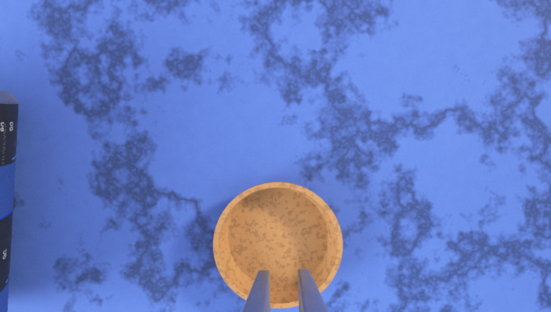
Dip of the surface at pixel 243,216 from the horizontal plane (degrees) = 0
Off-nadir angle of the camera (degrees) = 5
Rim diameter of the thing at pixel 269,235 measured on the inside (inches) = 2.2
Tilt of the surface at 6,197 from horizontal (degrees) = 74
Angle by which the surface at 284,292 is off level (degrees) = 73
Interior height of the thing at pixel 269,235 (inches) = 0.5
